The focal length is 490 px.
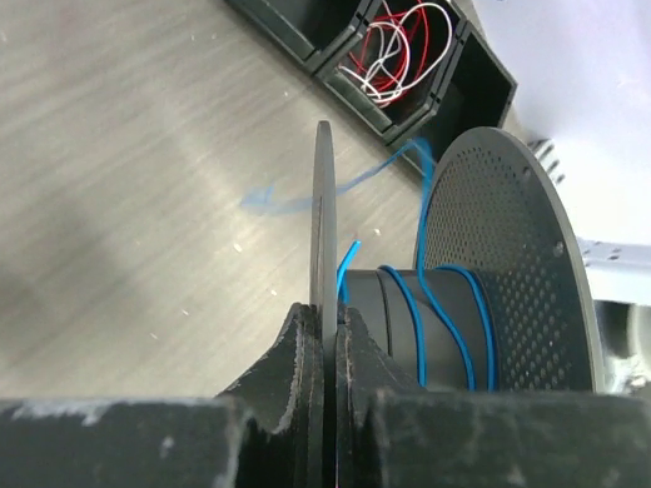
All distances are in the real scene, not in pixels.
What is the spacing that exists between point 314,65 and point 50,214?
28.4 cm

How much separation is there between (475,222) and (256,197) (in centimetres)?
34.4

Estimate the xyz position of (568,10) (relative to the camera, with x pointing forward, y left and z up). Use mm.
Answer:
(682, -344, 330)

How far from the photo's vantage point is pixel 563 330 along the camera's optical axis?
130mm

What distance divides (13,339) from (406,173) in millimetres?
458

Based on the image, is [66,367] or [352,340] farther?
[66,367]

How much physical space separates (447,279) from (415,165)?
0.434m

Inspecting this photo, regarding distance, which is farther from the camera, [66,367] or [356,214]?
[356,214]

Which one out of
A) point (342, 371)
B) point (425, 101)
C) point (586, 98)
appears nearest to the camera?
point (342, 371)

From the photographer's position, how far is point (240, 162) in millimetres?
497

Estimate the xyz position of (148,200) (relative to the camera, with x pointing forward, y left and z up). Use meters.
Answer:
(0.443, 0.158, 0.039)

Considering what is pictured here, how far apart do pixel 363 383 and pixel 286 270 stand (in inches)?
17.57

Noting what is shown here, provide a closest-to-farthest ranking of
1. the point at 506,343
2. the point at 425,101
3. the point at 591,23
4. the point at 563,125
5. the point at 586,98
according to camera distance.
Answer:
1. the point at 506,343
2. the point at 425,101
3. the point at 591,23
4. the point at 586,98
5. the point at 563,125

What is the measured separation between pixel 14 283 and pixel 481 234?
36.1cm

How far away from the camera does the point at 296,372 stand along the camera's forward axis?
0.089 meters

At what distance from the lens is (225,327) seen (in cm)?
48.5

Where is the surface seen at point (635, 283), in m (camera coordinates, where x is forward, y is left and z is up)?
(0.493, -0.319, -0.041)

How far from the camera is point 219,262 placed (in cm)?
48.2

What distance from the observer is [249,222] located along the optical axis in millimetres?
502

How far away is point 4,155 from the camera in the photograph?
0.380 meters

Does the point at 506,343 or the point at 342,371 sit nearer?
the point at 342,371

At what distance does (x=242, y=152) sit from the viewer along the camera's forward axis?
497mm

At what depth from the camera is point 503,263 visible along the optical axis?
165mm
